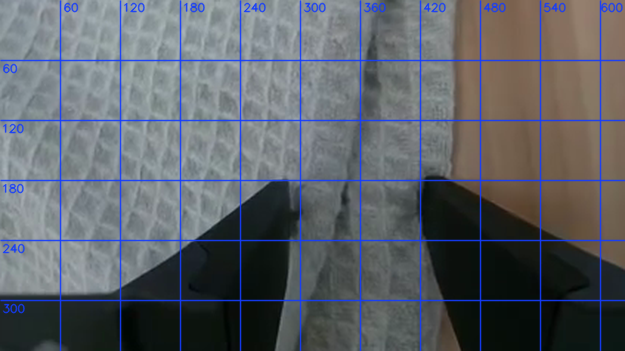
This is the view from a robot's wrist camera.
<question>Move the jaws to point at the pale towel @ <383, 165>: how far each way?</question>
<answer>0.7 centimetres to the right; 0.6 centimetres up</answer>
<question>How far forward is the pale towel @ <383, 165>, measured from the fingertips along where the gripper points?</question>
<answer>0.5 centimetres</answer>
